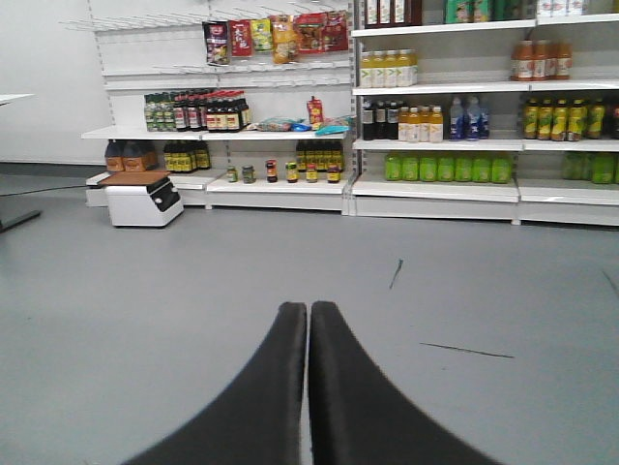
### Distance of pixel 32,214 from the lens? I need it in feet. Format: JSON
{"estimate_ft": 10.3}

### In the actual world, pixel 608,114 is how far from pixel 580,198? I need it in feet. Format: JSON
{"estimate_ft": 1.5}

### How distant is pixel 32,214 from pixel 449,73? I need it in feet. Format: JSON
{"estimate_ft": 9.0}

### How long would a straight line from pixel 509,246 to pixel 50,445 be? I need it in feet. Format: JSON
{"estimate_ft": 6.6}

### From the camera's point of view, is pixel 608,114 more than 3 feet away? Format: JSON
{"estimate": true}

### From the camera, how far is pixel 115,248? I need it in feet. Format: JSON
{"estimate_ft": 8.4}

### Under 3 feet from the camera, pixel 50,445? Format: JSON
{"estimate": false}

